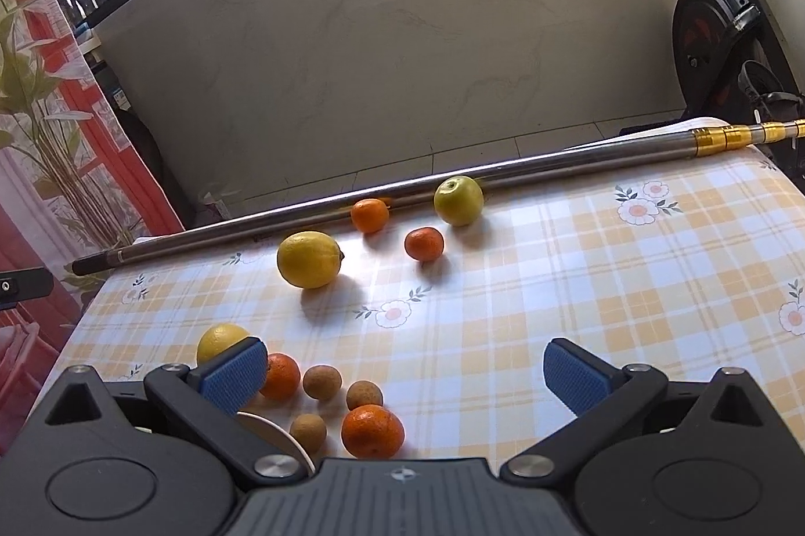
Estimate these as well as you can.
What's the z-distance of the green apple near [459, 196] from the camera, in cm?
39.9 cm

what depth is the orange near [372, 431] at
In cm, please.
24.4 cm

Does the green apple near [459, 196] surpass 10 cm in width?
no

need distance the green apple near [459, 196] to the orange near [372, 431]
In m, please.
0.230 m

